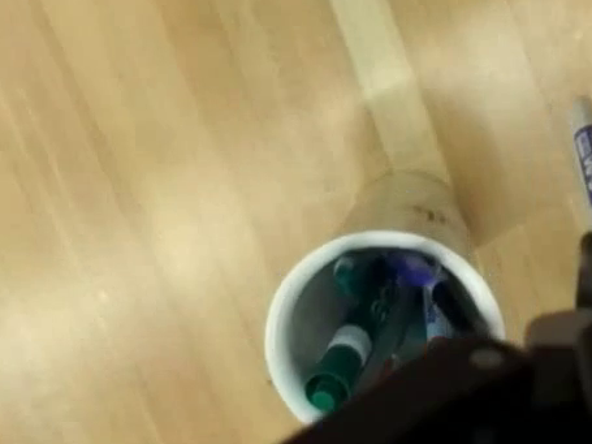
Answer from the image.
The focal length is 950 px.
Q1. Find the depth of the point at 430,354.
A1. 4.8 inches.

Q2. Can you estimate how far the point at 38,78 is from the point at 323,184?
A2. 5.7 inches.

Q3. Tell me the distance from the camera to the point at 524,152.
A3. 18.3 inches.

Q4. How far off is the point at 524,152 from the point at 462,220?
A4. 2.1 inches.

